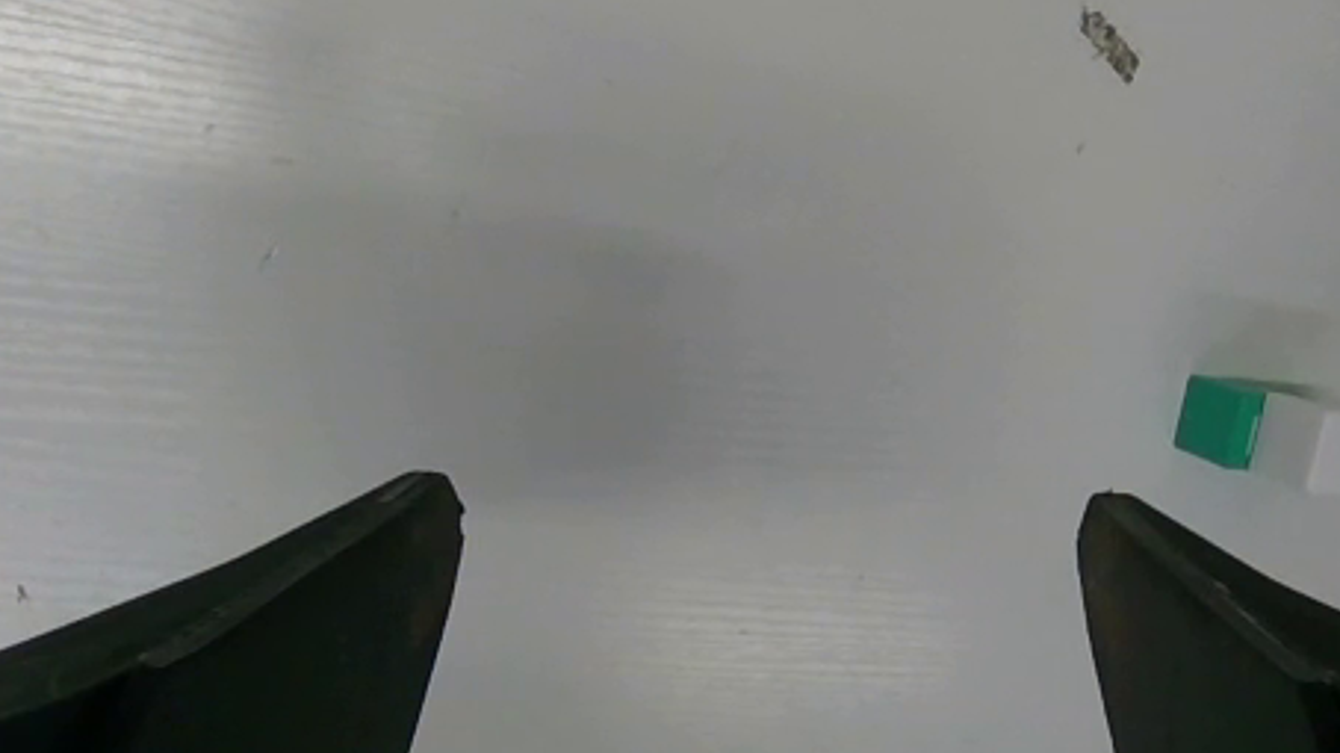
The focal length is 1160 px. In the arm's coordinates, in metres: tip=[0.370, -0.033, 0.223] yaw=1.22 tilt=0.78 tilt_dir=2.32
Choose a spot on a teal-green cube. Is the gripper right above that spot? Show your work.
Teal-green cube: pixel (1217, 426)
Going straight down, the gripper lands at: (497, 303)
Offset right in the picture: about 0.259 m
Offset up in the picture: about -0.056 m
Picture right, in the arm's axes = (cos(yaw), sin(yaw)) = (cos(1.22), sin(1.22)) = (0.344, 0.939)
Picture up, in the arm's axes = (-sin(yaw), cos(yaw)) = (-0.939, 0.344)
Move = offset right * picture right + offset up * picture up = 0.259 * (0.344, 0.939) + (-0.056) * (-0.939, 0.344) = (0.142, 0.224) m
Target = tip + move = (0.370, -0.033) + (0.142, 0.224) = (0.512, 0.191) m
Distance to move = sqrt(0.142^2 + 0.224^2) = 0.265 m
Lined up (within 0.02 m)? 0.265 >= 0.02, so no
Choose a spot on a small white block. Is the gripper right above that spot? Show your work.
Small white block: pixel (1335, 450)
Going straight down, the gripper lands at: (497, 303)
Offset right in the picture: about 0.277 m
Offset up in the picture: about -0.058 m
Picture right, in the arm's axes = (cos(yaw), sin(yaw)) = (cos(1.22), sin(1.22)) = (0.344, 0.939)
Picture up, in the arm's axes = (-sin(yaw), cos(yaw)) = (-0.939, 0.344)
Move = offset right * picture right + offset up * picture up = 0.277 * (0.344, 0.939) + (-0.058) * (-0.939, 0.344) = (0.150, 0.240) m
Target = tip + move = (0.370, -0.033) + (0.150, 0.240) = (0.520, 0.207) m
Distance to move = sqrt(0.150^2 + 0.240^2) = 0.283 m
Lined up (within 0.02 m)? 0.283 >= 0.02, so no
